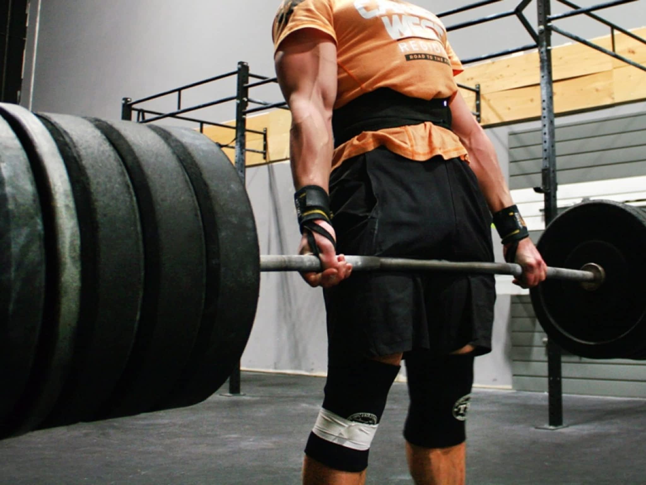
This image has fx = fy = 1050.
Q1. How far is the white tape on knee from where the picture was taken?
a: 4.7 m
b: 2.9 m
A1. b: 2.9 m

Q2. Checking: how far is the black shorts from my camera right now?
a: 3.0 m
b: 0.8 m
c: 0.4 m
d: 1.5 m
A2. a: 3.0 m

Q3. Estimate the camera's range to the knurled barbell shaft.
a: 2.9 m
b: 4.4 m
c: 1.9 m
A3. a: 2.9 m

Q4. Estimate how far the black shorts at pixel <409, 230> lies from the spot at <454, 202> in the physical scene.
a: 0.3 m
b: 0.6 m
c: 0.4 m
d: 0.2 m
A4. d: 0.2 m

